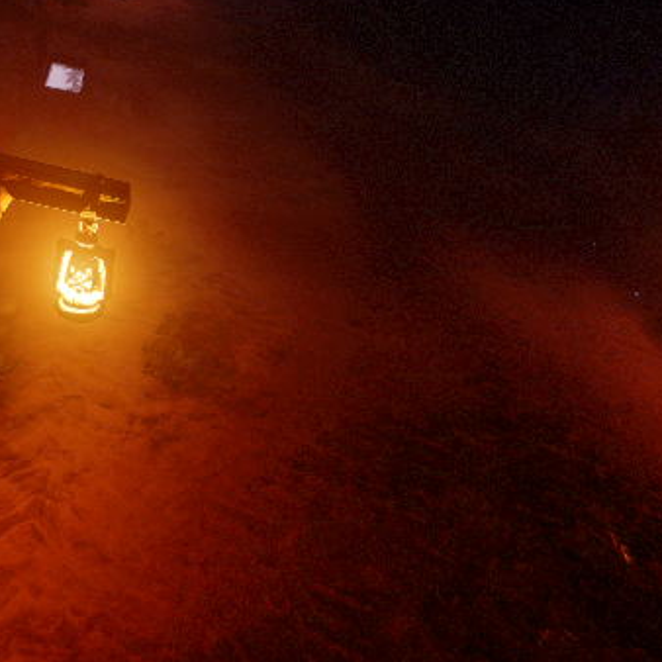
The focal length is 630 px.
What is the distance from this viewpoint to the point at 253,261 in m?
7.77

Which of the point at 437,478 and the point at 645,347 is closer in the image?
the point at 437,478

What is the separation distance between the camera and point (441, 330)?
7964mm

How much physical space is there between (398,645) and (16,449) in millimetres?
3239

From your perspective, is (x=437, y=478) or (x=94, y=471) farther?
(x=437, y=478)

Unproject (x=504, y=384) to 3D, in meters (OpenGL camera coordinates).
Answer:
(1.94, -0.56, -7.57)

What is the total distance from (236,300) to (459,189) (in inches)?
232

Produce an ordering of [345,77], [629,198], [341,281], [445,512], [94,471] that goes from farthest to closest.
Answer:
[345,77] > [629,198] > [341,281] > [445,512] > [94,471]

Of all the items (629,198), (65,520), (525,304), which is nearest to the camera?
(65,520)

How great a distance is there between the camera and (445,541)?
5691 millimetres

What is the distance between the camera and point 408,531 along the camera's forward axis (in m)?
5.65

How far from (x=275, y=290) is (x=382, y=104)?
7.84 metres

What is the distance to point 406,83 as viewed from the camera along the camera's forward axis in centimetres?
1528

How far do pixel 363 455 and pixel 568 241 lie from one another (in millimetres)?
6756

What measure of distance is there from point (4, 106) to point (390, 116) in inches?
306

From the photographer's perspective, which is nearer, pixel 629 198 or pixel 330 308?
pixel 330 308

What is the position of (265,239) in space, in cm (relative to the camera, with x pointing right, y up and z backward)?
(-90, 125, -823)

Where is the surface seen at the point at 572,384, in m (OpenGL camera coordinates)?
(2.85, -0.58, -8.00)

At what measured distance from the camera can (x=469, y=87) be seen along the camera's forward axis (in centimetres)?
1612

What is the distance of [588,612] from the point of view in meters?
5.70

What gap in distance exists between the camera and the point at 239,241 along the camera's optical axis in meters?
8.00

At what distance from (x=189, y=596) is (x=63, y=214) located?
187 inches

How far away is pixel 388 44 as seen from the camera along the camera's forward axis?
15636mm
